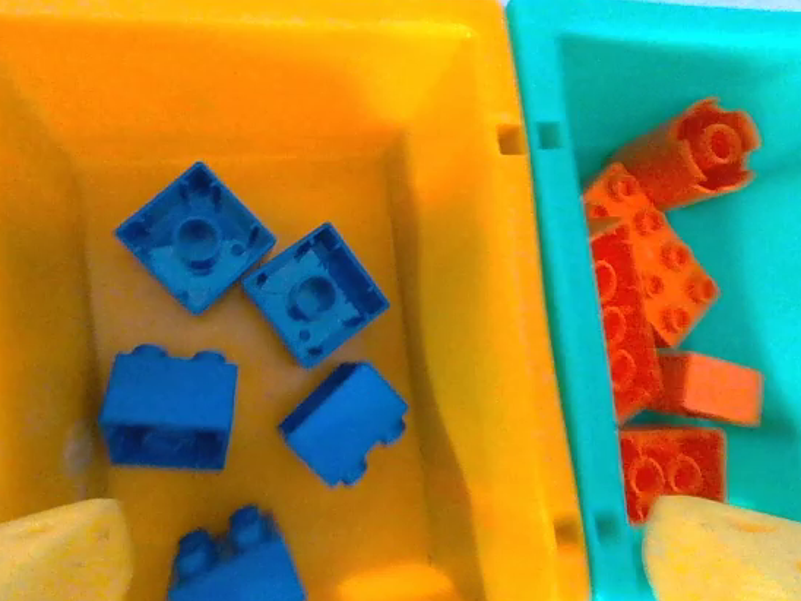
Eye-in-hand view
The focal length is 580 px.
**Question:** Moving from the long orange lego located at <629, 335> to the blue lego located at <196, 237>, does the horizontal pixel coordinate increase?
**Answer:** no

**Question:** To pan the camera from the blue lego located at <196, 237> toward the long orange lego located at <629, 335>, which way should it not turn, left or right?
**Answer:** left

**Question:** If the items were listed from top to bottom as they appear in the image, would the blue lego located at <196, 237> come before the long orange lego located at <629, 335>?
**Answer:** yes

